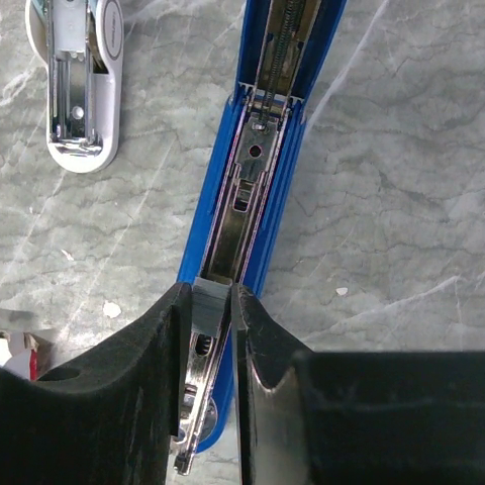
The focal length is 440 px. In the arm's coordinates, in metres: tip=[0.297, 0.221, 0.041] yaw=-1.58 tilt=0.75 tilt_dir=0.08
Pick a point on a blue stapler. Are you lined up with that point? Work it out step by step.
Blue stapler: at (289, 25)
Where the gripper would land if it went straight down: (211, 292)
Error right in the picture ≈ 0.024 m
Error up in the picture ≈ 0.077 m
Picture right, in the arm's axes = (cos(yaw), sin(yaw)) = (cos(-1.58), sin(-1.58)) = (-0.009, -1.000)
Picture up, in the arm's axes = (-sin(yaw), cos(yaw)) = (1.000, -0.009)
Move = error right × picture right + error up × picture up = 0.024 × (-0.009, -1.000) + 0.077 × (1.000, -0.009) = (0.077, -0.025) m
New position = tip + move = (0.297, 0.221) + (0.077, -0.025) = (0.374, 0.196) m
Length of the move = √(0.077² + (-0.025)²) = 0.081 m
Lined up (within 0.02 m)? 0.081 ≥ 0.02, so no
